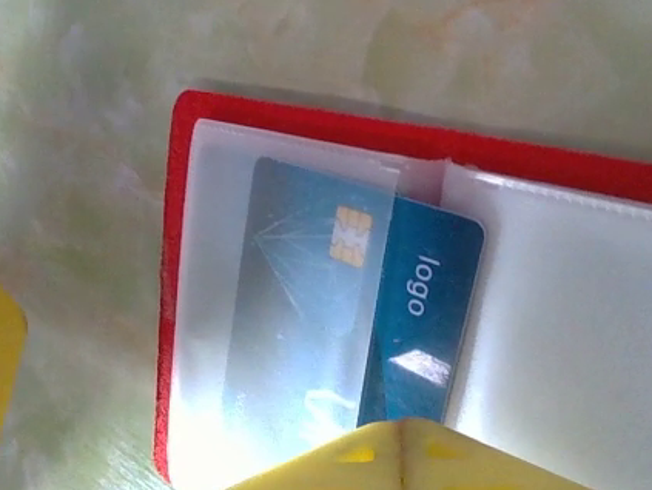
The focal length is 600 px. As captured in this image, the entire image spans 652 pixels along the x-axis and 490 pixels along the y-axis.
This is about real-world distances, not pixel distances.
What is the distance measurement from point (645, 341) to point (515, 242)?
2.6 cm

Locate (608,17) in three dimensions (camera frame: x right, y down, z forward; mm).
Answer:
(47, -38, 94)

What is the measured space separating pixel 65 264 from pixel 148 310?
0.134 ft

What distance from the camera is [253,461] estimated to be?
146 mm

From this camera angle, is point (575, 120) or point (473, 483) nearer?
point (473, 483)

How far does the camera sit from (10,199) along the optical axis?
214mm

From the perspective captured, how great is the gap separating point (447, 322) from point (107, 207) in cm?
11.4

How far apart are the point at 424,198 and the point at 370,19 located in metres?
0.040

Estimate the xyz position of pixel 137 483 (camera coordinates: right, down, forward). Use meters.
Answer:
(-0.056, 0.071, 0.190)

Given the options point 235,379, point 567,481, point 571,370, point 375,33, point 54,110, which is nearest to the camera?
point 567,481

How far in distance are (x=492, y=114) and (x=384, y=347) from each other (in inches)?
1.95

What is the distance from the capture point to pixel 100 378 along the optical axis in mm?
194

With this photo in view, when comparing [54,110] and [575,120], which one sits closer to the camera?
[575,120]

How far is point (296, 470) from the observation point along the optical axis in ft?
0.253

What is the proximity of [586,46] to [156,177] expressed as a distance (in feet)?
0.378

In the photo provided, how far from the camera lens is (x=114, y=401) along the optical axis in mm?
192

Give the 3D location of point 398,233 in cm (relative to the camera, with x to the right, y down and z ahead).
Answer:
(1.4, -0.2, 11.4)

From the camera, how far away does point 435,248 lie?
0.362 ft

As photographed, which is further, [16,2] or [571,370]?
[16,2]

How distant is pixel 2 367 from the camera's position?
13.2 cm

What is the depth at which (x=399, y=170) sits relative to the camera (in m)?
0.113

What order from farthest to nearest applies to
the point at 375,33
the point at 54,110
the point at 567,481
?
the point at 54,110 → the point at 375,33 → the point at 567,481

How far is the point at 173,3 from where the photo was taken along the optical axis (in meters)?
0.155
